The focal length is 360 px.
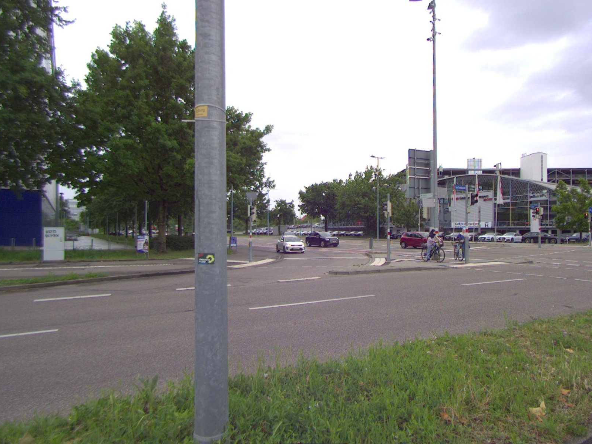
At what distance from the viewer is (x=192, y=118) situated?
2046mm

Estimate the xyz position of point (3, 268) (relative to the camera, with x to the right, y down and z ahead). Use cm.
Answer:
(-1029, 157, 1332)

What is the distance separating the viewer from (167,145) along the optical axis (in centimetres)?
2159

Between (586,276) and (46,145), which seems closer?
(586,276)

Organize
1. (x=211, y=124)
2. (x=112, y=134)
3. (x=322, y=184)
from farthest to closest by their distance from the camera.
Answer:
(x=322, y=184), (x=112, y=134), (x=211, y=124)

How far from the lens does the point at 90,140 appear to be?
72.5 ft

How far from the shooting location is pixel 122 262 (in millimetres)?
16240

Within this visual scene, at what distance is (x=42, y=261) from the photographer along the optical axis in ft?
51.5

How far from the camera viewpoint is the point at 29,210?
32.5m

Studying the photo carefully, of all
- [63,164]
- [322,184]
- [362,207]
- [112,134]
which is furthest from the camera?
[322,184]

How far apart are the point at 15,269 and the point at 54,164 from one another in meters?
11.4

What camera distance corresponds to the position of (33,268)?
44.1 ft

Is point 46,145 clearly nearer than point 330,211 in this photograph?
Yes

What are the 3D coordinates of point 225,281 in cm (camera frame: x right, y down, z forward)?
(-203, 163, 1060)

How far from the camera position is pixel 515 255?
19.7 m

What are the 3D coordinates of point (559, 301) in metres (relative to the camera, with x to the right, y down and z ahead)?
(5.34, 1.54, 7.14)

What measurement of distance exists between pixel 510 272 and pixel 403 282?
4.65 meters

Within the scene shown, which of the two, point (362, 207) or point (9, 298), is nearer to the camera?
point (9, 298)

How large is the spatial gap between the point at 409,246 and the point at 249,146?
15.5 meters

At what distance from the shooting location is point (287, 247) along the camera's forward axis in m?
30.5

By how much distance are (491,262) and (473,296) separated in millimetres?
9188

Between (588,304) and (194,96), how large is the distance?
26.7 feet

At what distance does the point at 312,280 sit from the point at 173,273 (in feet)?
17.8
